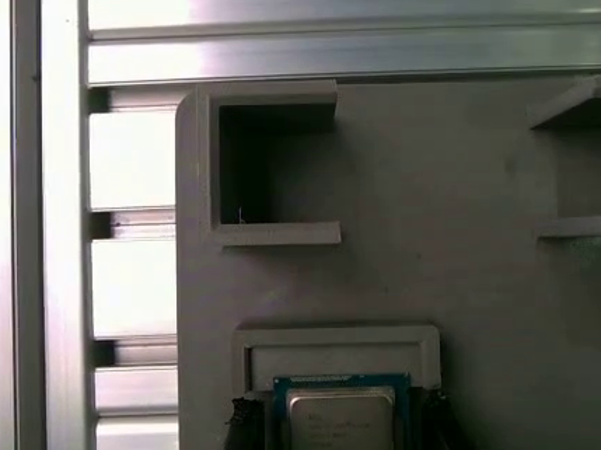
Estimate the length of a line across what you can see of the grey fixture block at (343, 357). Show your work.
Real size ≈ 5.7 cm
Edges: (232, 362), (438, 353)
Size in pixels = sqrt((438 - 232)^2 + (362 - 353)^2) = 206 px
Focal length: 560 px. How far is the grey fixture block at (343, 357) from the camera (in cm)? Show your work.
Distance = focal length * real size / size in pixels = 560 * 5.7 / 206 = 15.5 cm
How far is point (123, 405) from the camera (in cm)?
17.1
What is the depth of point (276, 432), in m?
0.151
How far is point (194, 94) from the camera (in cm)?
17.2
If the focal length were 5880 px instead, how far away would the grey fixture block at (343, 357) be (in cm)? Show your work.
Distance = focal length * real size / size in pixels = 5880 * 5.7 / 206 = 162.7 cm
